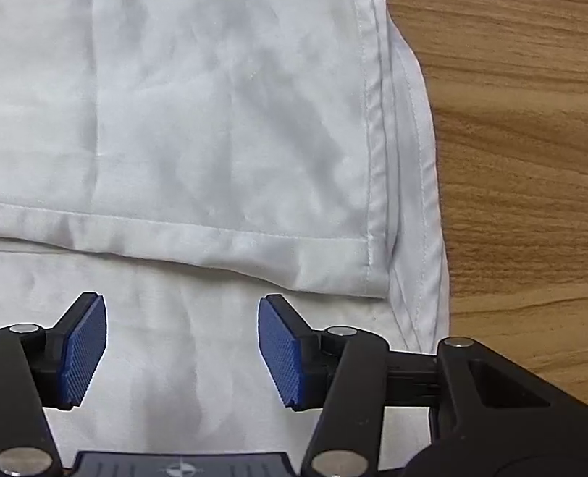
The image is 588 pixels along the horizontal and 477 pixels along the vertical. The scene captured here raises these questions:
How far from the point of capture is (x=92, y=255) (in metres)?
0.23

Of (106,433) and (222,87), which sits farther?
(222,87)

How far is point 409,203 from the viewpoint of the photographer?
0.26 metres

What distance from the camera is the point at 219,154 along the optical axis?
0.812ft

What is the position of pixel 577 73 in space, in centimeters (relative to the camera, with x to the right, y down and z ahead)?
(19.9, -10.2, 31.9)

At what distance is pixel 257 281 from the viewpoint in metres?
0.24

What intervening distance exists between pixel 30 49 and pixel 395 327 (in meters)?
0.23

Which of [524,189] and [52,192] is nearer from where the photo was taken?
[52,192]

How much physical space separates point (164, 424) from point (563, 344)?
0.20 metres

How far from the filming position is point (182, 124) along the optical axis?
0.25 metres

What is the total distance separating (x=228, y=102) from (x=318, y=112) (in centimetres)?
4.5

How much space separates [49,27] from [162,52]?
2.61 inches

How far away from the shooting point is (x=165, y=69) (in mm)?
257

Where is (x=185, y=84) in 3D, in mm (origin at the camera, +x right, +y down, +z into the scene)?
(-53, -77, 256)

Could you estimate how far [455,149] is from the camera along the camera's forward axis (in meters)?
0.28

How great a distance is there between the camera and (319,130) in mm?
259

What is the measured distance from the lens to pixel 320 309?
0.777ft

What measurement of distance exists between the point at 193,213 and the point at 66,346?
0.14 metres

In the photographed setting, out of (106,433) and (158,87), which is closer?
(106,433)

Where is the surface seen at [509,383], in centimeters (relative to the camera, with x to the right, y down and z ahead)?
(3.7, 2.5, 8.4)

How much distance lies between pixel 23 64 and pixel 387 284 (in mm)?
213
